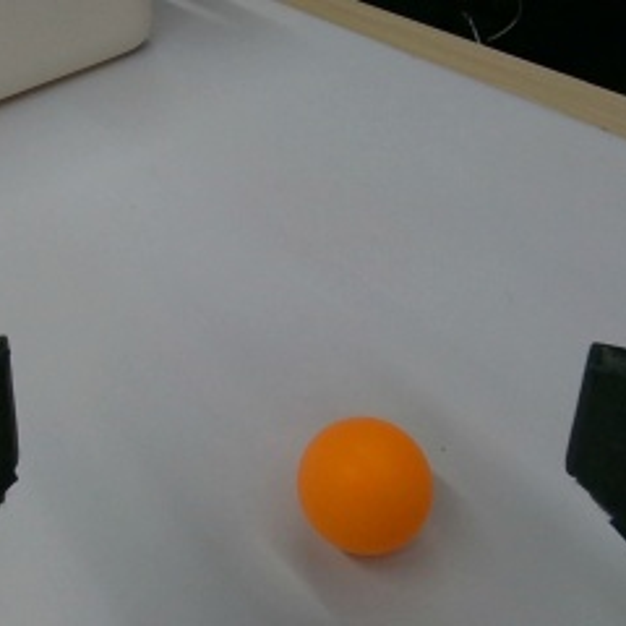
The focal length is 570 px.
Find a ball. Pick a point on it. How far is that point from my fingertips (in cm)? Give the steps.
Where the fingertips would meet: pixel (278, 345), depth ≈ 11.2 cm
Ball: pixel (363, 483), depth ≈ 16.0 cm
Ahead = object depth - fingertip depth = 16.0 - 11.2 = 4.8 cm
Right of the fingertips ≈ 2.8 cm
Down from the fingertips ≈ 4.2 cm
Total distance = √(ahead² + right² + down²) = √(4.8² + 2.8² + 4.2²) = 7.0 cm
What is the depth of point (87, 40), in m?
0.37
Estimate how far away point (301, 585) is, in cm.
17.5
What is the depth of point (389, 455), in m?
0.16
